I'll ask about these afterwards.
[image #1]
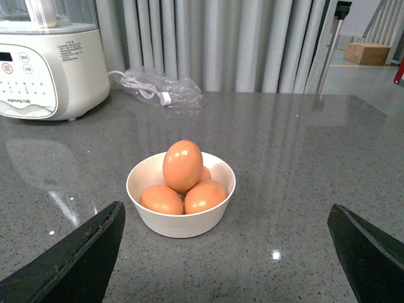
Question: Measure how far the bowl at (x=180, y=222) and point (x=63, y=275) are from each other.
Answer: That's roughly 7.0 inches.

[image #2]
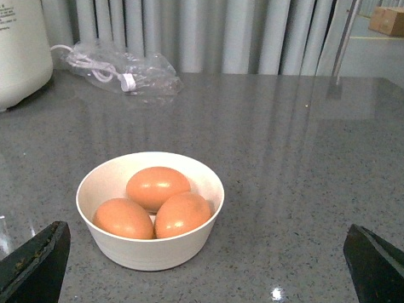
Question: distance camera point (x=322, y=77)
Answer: Close to 28.4 inches.

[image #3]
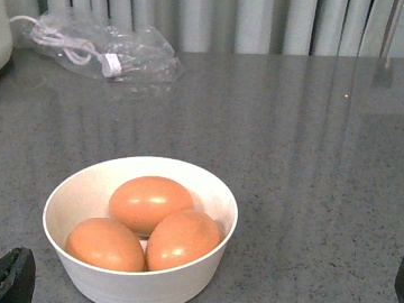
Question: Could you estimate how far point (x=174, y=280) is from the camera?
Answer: Depth: 9.3 inches.

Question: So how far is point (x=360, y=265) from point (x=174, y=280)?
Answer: Somewhere around 5.5 inches.

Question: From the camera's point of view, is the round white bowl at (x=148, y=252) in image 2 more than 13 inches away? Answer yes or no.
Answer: No.

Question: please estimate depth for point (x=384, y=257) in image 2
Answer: The camera is 3.4 inches from point (x=384, y=257) in image 2.

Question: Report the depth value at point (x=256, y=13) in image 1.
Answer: Roughly 24.0 inches from the viewpoint.

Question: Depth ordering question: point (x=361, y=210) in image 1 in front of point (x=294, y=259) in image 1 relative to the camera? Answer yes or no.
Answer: No.

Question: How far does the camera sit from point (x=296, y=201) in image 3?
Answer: About 14.5 inches.

